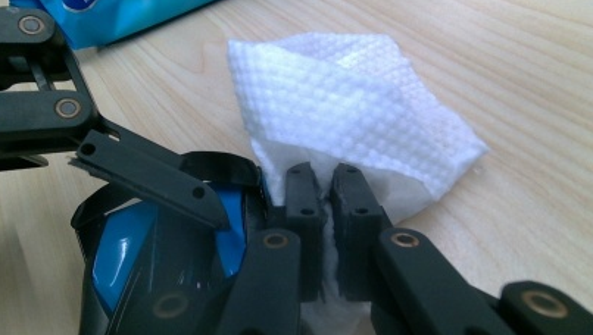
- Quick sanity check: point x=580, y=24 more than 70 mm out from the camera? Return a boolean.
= true
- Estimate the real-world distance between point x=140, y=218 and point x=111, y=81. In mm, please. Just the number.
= 130
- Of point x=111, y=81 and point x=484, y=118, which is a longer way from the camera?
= point x=111, y=81
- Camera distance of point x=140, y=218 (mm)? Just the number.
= 107
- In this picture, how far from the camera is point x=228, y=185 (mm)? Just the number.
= 97
